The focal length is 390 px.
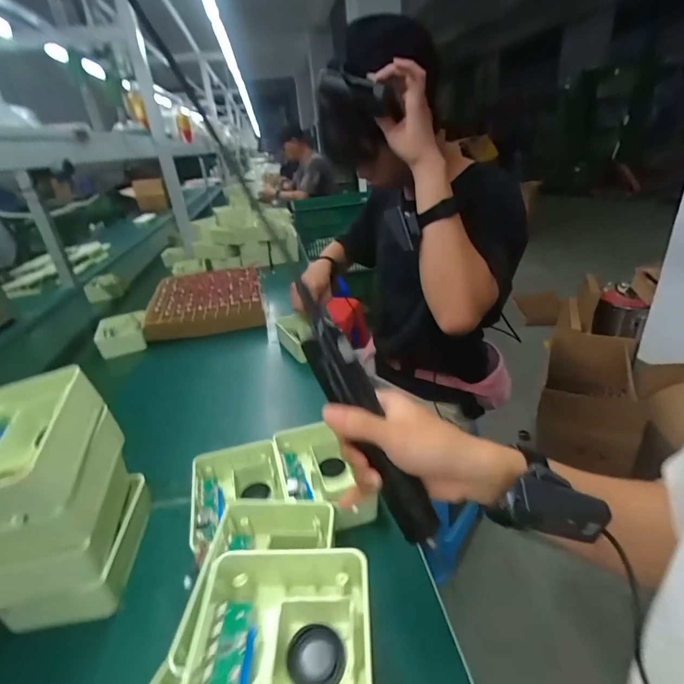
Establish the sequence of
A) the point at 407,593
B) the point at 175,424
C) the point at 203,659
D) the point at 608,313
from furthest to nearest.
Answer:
the point at 608,313
the point at 175,424
the point at 407,593
the point at 203,659

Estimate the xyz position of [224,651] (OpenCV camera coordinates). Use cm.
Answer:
(-7.3, 19.1, 24.2)

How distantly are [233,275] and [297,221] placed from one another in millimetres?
1252

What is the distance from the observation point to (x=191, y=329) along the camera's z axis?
2.991ft

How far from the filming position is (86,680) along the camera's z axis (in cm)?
37.8

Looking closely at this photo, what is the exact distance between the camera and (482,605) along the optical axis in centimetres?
77.8

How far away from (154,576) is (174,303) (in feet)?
2.392

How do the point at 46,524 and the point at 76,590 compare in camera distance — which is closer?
the point at 46,524

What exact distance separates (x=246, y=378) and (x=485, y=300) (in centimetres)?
54.4

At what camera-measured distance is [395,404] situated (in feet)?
1.095

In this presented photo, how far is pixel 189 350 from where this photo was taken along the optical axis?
89.1 centimetres

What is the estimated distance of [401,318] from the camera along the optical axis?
0.847 m

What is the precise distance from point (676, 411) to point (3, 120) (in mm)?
2095

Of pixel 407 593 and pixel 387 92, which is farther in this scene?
pixel 387 92

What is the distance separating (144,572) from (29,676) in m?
0.118

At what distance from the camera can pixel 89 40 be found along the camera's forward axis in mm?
1217

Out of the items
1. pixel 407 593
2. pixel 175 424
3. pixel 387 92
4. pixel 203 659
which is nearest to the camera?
pixel 203 659

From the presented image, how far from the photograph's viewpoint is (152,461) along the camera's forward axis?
0.780m

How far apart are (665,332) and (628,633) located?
122.4 cm

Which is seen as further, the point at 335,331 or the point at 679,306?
the point at 679,306

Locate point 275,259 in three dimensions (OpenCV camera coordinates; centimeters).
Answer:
(-25.3, -31.5, 149.6)

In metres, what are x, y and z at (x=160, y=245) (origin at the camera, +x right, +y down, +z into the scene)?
(-0.896, -0.477, 1.933)

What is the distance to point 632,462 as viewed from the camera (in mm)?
1316
